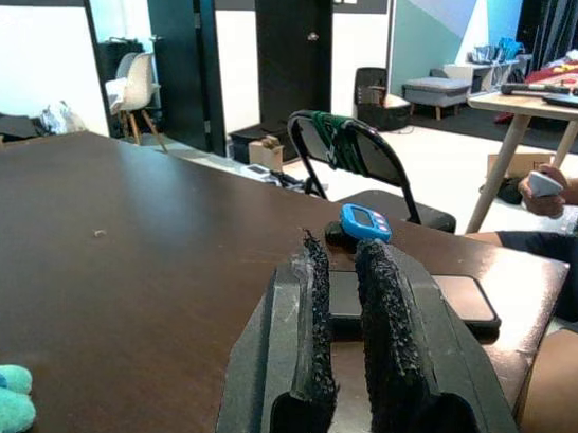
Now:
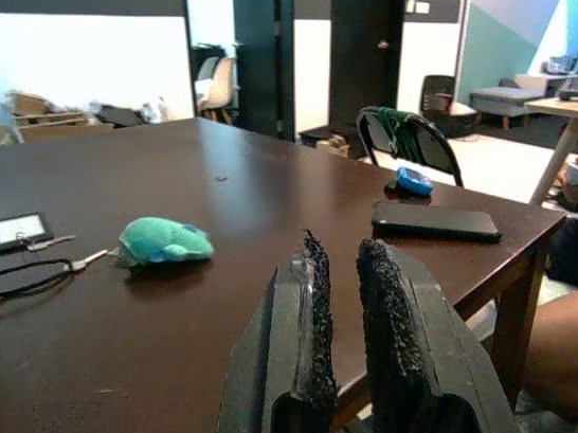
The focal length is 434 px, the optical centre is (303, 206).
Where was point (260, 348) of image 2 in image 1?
on the gripper
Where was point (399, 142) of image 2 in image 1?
[337, 151]
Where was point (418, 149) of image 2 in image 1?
[359, 158]
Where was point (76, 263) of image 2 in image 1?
out of view
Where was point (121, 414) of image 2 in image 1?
out of view
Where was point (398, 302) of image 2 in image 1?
on the gripper
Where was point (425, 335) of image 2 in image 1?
on the gripper
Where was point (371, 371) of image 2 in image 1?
on the gripper
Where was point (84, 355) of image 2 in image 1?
out of view
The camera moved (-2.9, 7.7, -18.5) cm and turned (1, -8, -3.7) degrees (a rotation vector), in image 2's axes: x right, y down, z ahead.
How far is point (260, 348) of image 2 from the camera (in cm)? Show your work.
Same point in image 1: it moves with the camera, so can't triangulate
Depth by eye ≈ 7.4 cm
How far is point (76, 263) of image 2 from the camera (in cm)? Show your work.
Same point in image 1: out of view, so can't triangulate
Depth by eye ≈ 47.1 cm
